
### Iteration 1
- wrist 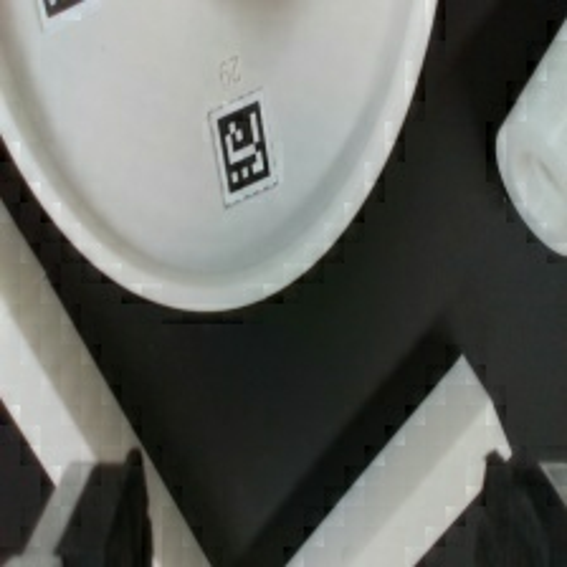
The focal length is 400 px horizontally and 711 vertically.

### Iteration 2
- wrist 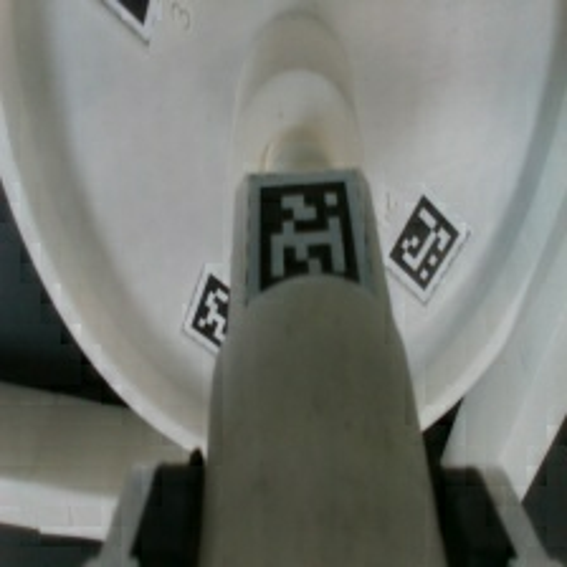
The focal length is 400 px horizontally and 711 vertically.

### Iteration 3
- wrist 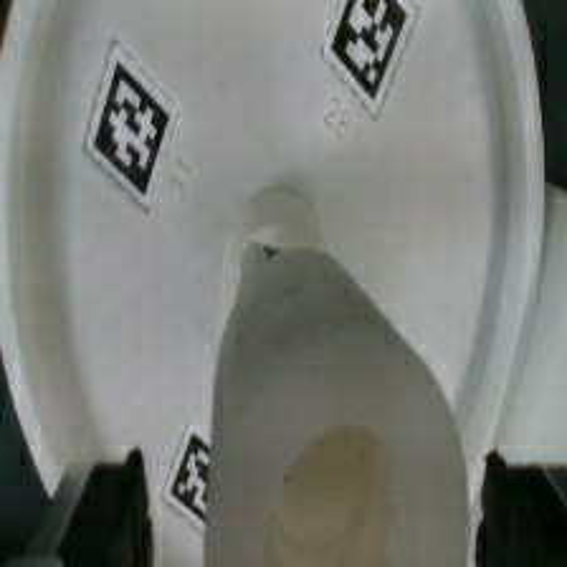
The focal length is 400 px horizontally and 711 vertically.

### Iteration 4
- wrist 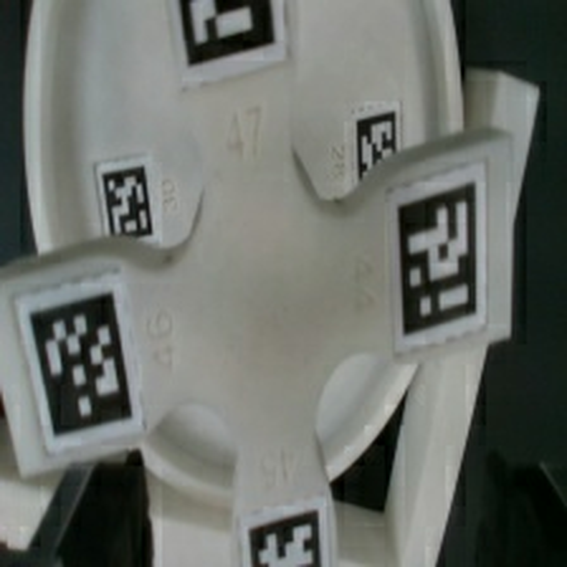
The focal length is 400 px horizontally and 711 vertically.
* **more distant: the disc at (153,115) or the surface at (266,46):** the disc at (153,115)
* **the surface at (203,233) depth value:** 94 millimetres
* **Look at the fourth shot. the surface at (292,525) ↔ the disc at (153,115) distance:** 131 millimetres
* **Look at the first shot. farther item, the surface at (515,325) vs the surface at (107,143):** the surface at (515,325)
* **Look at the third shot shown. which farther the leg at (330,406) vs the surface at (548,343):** the surface at (548,343)
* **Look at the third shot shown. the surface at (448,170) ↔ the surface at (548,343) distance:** 52 millimetres
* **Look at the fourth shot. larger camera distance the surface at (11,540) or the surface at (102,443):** the surface at (11,540)
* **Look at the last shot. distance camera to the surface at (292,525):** 110 millimetres
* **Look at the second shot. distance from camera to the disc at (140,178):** 150 millimetres
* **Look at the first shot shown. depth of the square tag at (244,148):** 184 millimetres
